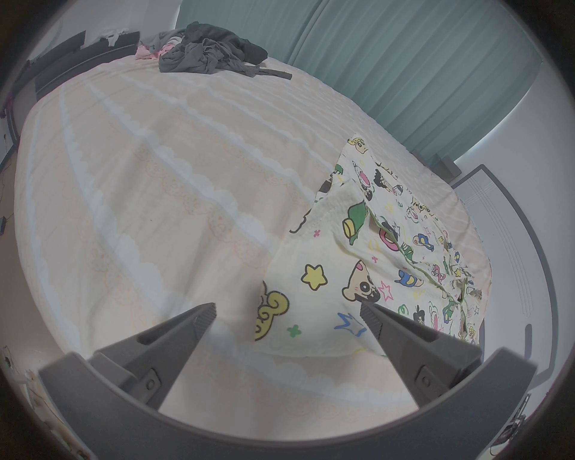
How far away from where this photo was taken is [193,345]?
63 mm

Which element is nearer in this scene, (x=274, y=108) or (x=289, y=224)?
(x=289, y=224)

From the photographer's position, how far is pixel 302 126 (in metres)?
0.248

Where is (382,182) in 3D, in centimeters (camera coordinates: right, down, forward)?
(17.5, -8.9, 25.3)

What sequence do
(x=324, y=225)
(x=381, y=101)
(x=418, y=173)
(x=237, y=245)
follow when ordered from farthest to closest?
(x=381, y=101), (x=418, y=173), (x=324, y=225), (x=237, y=245)

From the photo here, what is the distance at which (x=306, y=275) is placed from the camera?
116 millimetres

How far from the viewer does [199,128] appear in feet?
0.481

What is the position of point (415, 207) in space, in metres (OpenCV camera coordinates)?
(0.301, -0.055, 0.297)

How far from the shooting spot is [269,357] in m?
0.080

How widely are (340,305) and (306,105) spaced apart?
435mm

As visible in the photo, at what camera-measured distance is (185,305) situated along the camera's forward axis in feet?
0.253

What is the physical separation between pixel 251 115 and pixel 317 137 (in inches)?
4.69

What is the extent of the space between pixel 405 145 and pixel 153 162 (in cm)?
178.7

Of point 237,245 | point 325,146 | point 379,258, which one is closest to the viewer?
point 237,245

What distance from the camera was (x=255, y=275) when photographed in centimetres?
10.4

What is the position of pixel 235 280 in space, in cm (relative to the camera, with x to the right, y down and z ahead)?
(-3.4, 3.3, 9.7)

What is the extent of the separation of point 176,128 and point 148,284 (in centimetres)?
16.6

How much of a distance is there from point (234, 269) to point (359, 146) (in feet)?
1.014

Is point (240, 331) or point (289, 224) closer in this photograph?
point (240, 331)

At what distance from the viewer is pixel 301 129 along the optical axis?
0.781ft

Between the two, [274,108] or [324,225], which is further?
[274,108]

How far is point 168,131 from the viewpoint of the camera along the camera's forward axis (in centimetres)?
12.7

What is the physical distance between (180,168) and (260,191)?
0.251 feet
